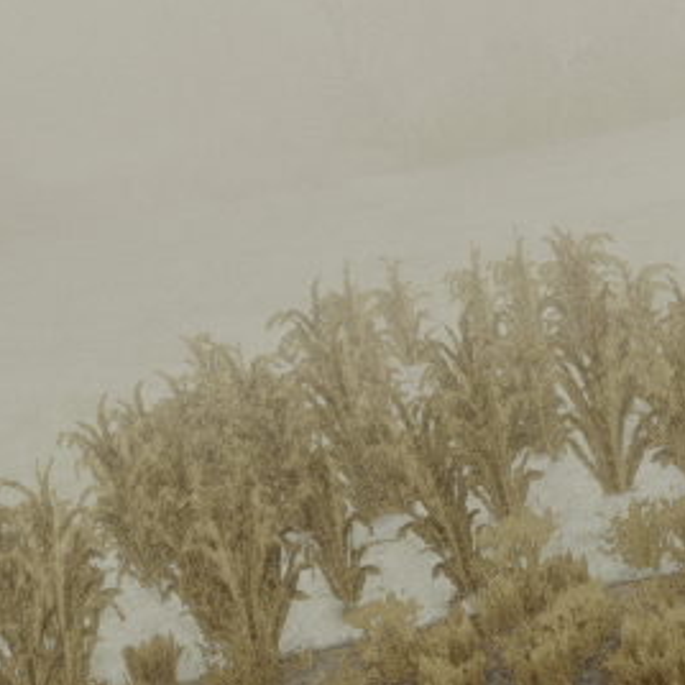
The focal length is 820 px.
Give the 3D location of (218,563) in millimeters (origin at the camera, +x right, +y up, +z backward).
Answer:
(-848, -1602, -6166)

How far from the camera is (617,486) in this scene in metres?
6.91

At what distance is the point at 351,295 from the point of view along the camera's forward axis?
1096 centimetres

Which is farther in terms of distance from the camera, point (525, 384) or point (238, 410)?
point (238, 410)

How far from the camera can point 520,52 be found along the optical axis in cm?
3438

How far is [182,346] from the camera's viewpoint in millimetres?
17267

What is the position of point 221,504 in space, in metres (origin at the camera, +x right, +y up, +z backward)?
(-0.83, -1.18, -6.20)

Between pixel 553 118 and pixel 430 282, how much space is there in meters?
13.3

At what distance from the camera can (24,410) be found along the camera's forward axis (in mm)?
16311

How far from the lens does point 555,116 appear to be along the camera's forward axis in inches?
1047

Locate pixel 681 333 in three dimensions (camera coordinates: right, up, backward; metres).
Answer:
(2.77, 0.08, -6.29)

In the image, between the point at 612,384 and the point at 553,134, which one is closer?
the point at 612,384

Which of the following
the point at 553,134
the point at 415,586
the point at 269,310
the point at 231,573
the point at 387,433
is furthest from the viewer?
the point at 553,134

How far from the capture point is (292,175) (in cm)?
3339

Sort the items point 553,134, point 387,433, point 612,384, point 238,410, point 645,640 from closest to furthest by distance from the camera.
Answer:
point 645,640 < point 612,384 < point 387,433 < point 238,410 < point 553,134

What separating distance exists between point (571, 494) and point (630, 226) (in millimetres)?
9992

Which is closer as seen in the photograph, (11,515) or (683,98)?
(11,515)

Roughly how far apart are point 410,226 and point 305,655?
16622 millimetres

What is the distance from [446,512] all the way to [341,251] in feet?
50.2

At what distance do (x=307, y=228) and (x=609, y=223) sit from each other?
11.2m

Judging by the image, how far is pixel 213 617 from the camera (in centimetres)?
676
